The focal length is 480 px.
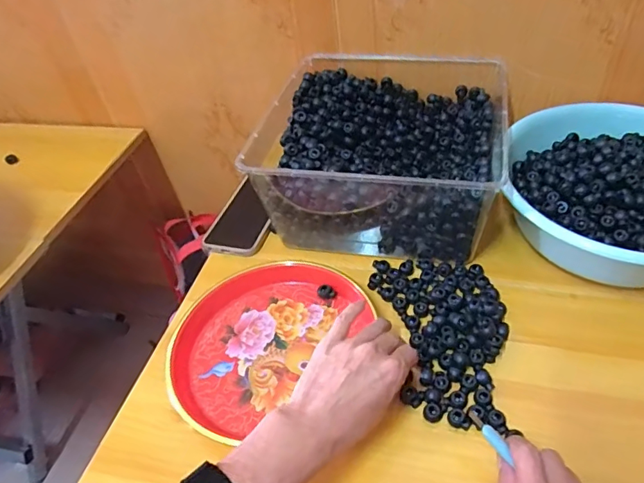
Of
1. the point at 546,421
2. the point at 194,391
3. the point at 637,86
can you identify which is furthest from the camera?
the point at 637,86

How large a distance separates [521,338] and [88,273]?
3.896 feet

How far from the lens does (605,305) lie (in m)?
0.509

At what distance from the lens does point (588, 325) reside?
1.633ft

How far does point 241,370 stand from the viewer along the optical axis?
51.6 centimetres

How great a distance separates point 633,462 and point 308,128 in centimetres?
51.0

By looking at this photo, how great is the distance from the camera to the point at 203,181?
94.3 centimetres

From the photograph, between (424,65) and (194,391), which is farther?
(424,65)

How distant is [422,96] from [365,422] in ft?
1.560

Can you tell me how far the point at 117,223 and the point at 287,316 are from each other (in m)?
0.942

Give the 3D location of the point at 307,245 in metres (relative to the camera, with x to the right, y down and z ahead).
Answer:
(-0.018, 0.005, 0.632)

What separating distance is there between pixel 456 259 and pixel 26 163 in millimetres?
731

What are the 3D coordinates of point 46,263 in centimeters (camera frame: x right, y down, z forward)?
(-67.4, 5.5, 124.6)

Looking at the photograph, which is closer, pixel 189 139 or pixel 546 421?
pixel 546 421

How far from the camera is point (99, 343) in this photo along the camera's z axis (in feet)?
3.782

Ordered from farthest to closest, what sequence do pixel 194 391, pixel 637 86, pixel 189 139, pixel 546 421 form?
pixel 189 139 → pixel 637 86 → pixel 194 391 → pixel 546 421

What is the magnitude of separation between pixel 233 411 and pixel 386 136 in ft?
1.337

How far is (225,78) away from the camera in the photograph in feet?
2.539

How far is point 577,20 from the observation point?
1.846ft

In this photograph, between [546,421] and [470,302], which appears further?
[470,302]

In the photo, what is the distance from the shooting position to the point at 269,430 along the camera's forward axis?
0.372 meters

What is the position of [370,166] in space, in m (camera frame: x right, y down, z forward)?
(0.065, -0.100, 0.641)

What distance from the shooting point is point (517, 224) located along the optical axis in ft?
1.969
